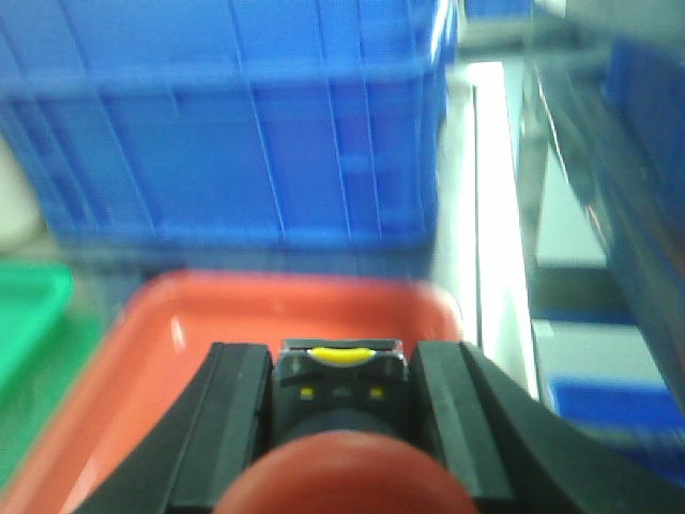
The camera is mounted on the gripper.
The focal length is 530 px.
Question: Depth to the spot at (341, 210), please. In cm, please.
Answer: 47.7

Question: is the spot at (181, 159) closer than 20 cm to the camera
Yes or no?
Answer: No

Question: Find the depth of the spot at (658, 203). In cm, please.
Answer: 43.4

